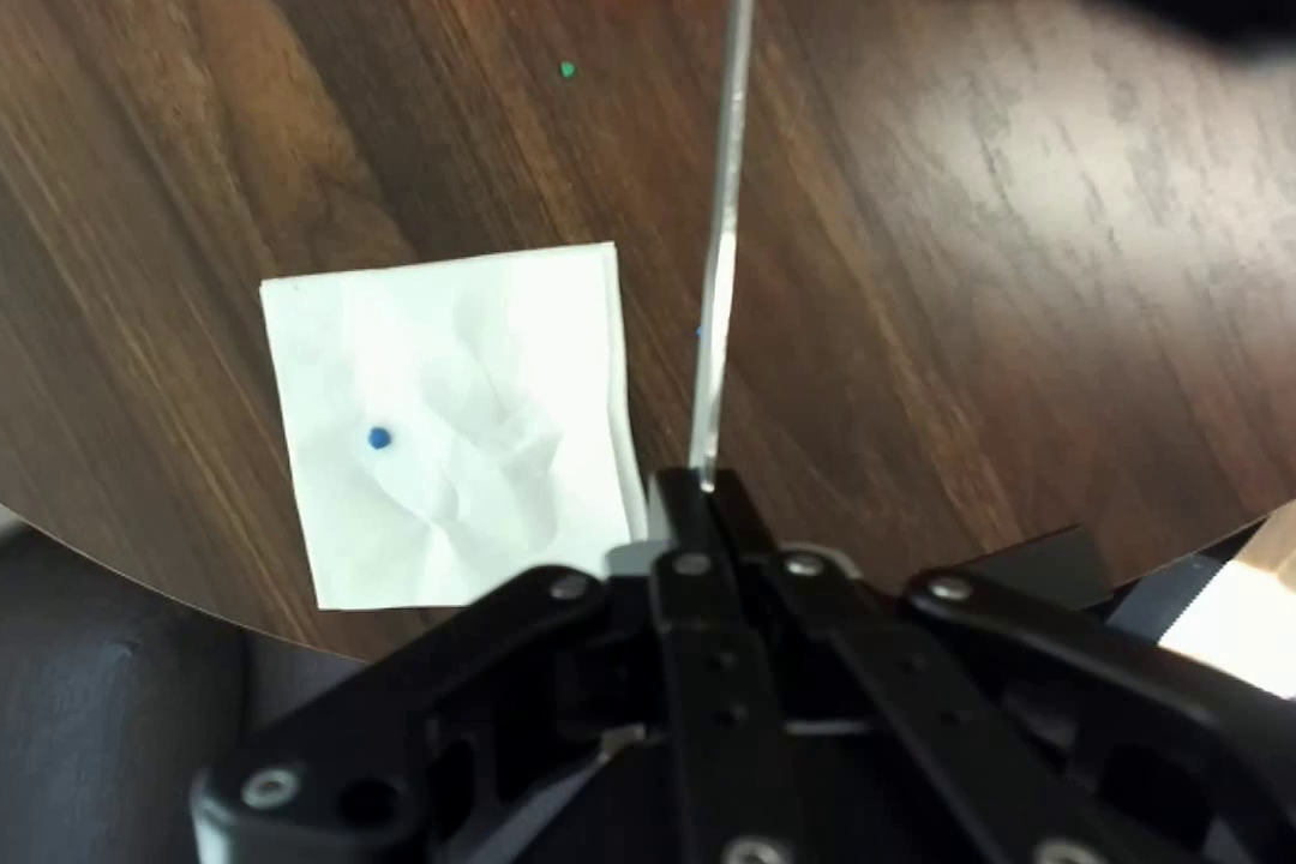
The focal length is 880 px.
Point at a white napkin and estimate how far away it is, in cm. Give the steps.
Position in the image: (456, 355)
Edge pixels: (289, 450), (627, 413)
Span in pixels = sqrt((627 - 289)**2 + (450 - 413)**2) = 340 px
True span ~ 12.0 cm
Depth = focal length * true span / span in pixels = 880 * 12.0 / 340 = 31.1 cm
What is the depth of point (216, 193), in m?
0.298
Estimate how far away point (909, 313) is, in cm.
26.9
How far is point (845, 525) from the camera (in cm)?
28.8
